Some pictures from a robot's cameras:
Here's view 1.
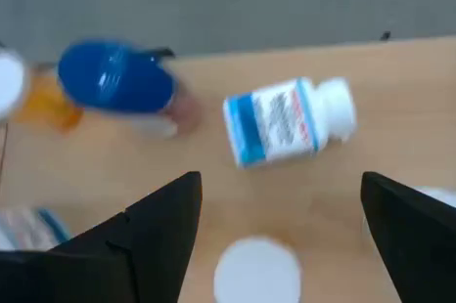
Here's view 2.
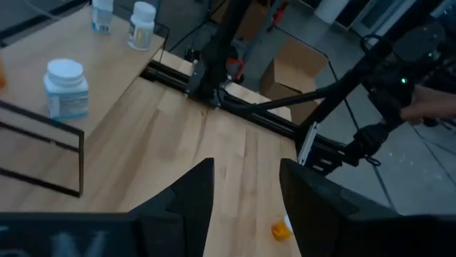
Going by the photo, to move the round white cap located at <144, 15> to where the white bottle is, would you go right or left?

left

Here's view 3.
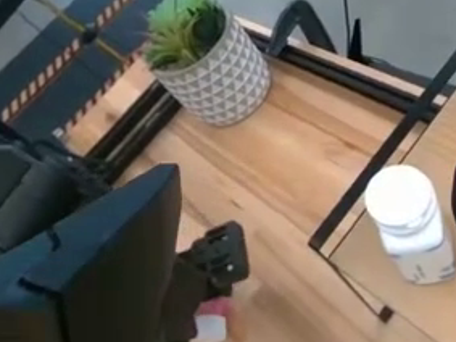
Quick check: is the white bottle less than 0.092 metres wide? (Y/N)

Y

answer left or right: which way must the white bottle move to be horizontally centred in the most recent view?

left

